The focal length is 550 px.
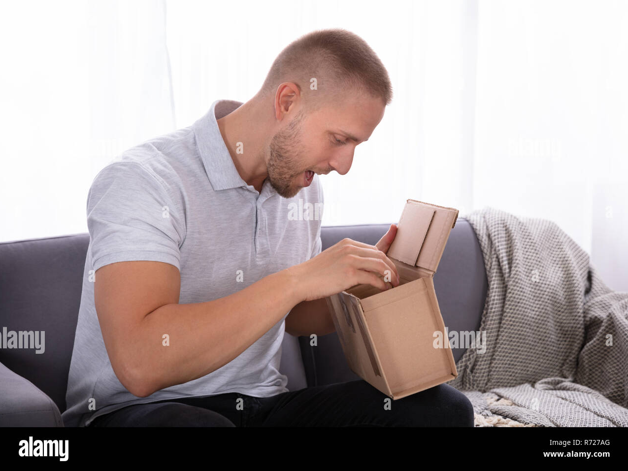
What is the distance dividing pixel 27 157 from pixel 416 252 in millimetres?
1419

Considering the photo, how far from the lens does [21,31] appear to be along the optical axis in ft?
5.95

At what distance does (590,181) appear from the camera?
90.9 inches

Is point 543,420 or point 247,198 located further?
point 543,420

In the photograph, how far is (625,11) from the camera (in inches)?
87.2

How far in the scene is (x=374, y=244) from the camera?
1.73 metres

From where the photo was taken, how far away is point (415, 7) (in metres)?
2.23

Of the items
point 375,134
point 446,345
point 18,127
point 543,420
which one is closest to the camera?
point 446,345

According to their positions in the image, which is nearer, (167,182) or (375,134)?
(167,182)

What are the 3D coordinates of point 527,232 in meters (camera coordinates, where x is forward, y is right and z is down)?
(1.85, 0.71, -0.01)

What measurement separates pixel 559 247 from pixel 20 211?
181 cm

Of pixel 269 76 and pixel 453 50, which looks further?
pixel 453 50

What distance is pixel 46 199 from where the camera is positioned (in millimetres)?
1876

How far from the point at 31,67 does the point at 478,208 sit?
178 centimetres

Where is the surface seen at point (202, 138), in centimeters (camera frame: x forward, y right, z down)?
(114, -23, -20)

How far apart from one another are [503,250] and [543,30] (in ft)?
3.48

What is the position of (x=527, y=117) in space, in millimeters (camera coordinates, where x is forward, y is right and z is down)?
(2314, 890, -494)

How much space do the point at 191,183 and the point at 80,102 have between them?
41.0 inches

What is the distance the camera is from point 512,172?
7.72 feet

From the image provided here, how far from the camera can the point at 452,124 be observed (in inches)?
91.3

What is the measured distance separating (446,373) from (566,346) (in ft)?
3.08

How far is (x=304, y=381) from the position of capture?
1.61 meters

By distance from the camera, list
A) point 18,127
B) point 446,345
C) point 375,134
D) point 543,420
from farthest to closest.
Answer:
1. point 375,134
2. point 18,127
3. point 543,420
4. point 446,345
